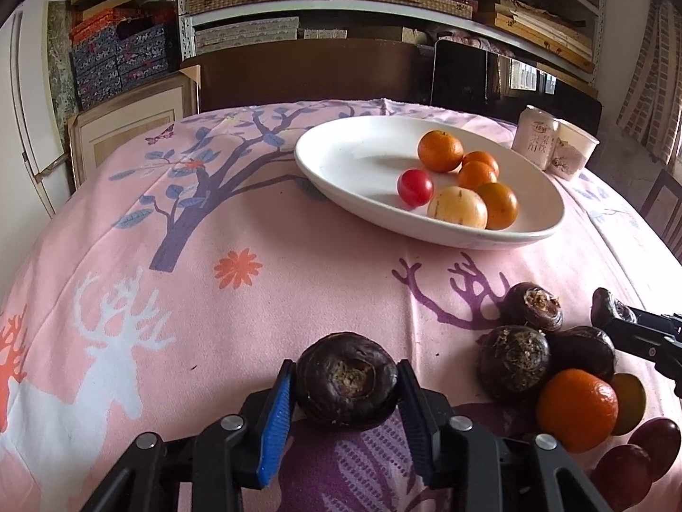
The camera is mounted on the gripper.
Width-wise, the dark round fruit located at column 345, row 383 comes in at 1.5 inches.
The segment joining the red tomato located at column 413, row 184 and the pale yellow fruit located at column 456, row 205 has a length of 1.9 inches.
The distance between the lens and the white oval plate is 10.7 inches.
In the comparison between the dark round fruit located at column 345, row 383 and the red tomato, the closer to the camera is the dark round fruit.
